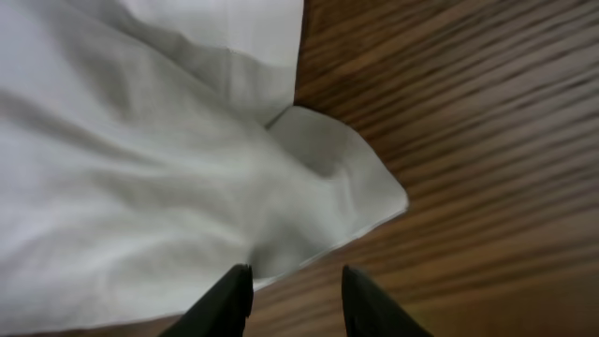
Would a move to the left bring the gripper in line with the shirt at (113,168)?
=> Yes.
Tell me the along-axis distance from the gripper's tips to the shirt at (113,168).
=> 0.043 meters.
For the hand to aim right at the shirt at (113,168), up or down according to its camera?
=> Up.
